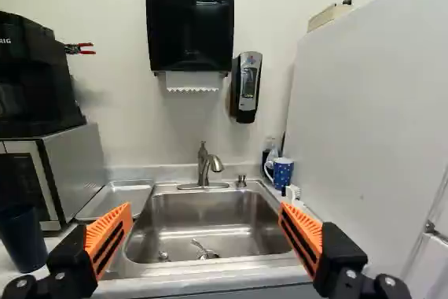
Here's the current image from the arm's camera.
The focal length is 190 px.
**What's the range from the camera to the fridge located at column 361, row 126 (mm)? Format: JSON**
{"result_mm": 507}

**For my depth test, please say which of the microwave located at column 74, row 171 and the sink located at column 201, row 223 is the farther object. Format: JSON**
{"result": "sink"}

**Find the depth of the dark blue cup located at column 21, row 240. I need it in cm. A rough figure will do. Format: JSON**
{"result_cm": 45}

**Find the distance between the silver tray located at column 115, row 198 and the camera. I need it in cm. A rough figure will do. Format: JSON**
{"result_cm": 83}

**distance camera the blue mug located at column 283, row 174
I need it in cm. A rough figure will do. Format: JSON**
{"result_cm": 86}

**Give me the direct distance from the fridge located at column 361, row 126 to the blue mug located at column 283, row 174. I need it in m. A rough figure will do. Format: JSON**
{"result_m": 0.39}

